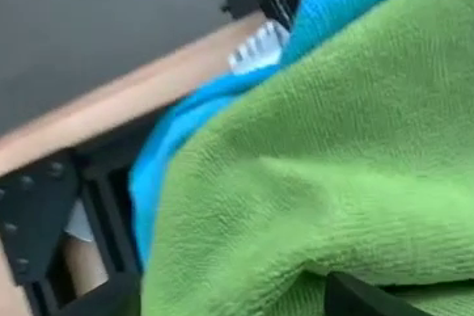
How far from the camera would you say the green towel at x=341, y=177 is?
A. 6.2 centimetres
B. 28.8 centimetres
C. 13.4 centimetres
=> C
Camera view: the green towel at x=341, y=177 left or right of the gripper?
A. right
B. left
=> A
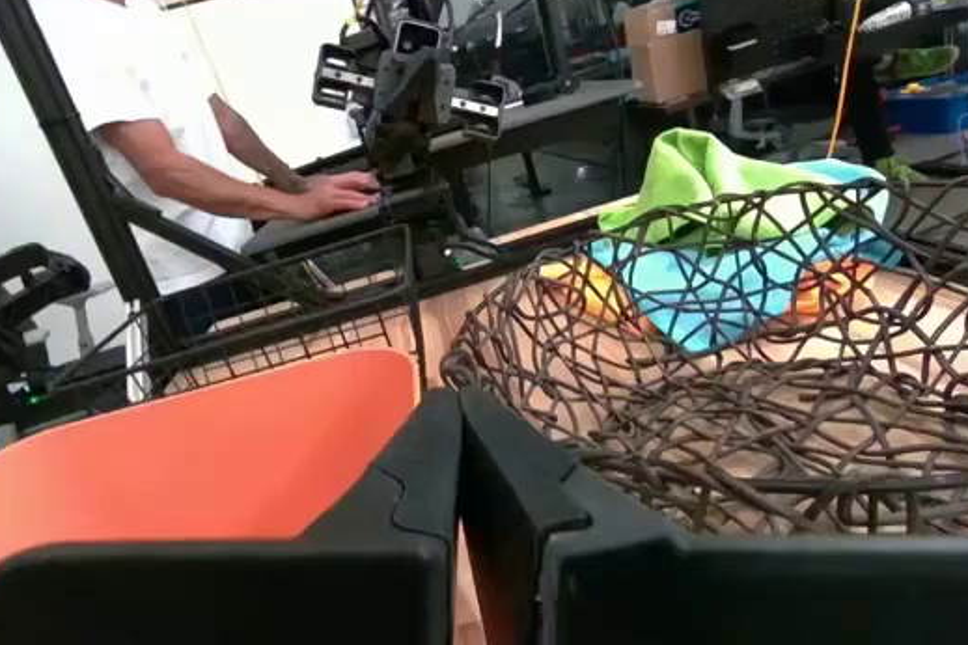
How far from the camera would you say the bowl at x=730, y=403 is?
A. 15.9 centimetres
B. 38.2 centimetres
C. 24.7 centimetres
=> B
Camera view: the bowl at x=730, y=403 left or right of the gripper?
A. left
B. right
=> B
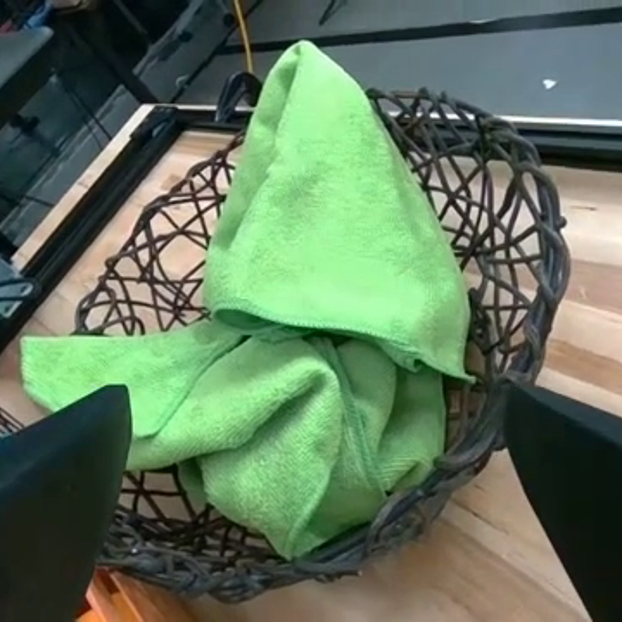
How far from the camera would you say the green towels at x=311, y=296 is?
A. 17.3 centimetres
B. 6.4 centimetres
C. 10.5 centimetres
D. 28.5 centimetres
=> D
